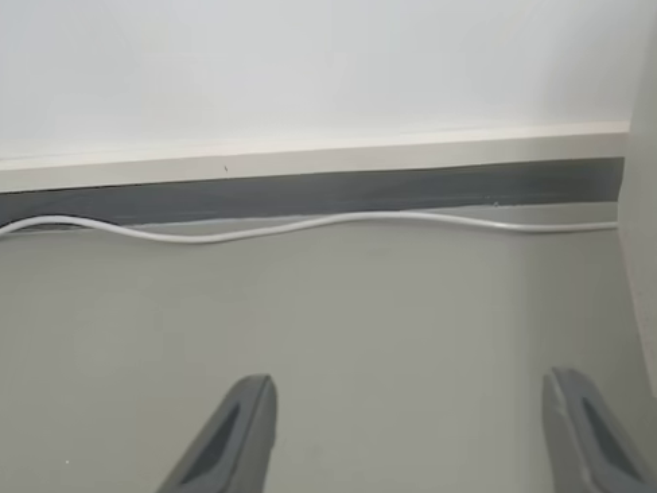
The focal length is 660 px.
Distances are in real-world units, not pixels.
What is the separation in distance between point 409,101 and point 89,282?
1.119ft

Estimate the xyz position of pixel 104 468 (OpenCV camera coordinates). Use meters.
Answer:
(-0.169, 0.165, 0.498)

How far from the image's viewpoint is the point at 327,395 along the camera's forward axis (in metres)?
0.513

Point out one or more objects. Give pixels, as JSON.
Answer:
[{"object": "white cable", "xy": [190, 240]}]

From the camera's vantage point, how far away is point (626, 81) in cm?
53.2

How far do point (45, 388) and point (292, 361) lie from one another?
0.207 meters

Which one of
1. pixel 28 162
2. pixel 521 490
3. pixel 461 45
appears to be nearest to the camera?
pixel 521 490

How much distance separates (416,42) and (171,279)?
304 millimetres

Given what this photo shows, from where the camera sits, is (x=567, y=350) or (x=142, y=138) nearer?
(x=567, y=350)

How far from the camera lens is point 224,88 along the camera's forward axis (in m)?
0.588

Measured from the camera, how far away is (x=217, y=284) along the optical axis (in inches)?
24.54

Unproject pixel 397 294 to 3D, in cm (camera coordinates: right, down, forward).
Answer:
(5.8, 4.1, 58.0)

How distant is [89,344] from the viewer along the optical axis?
0.594 metres

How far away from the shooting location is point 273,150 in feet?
2.065

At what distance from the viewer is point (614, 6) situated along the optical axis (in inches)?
19.46

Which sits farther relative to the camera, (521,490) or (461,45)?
(461,45)

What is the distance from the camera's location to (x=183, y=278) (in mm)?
636

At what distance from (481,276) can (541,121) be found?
5.57 inches
